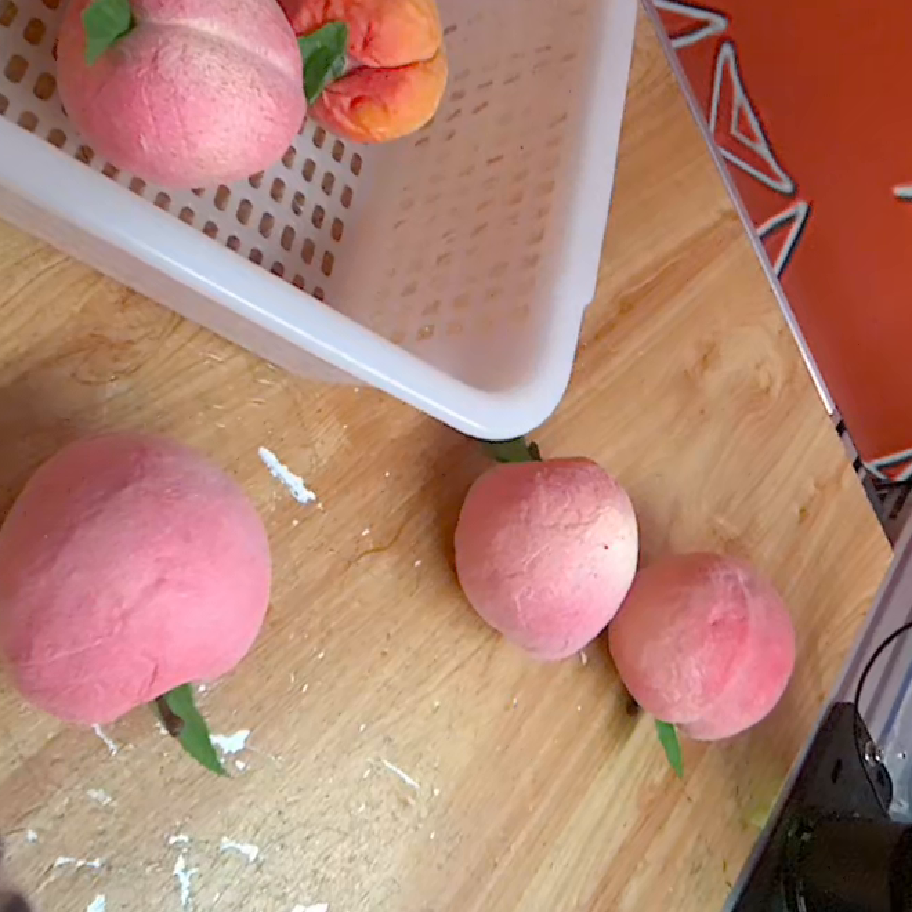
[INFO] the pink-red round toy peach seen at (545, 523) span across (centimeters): 7.1
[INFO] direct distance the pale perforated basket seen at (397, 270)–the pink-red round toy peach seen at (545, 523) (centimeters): 11.0
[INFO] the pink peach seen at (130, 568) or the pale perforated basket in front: pink peach
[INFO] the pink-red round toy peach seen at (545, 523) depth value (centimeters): 35.2
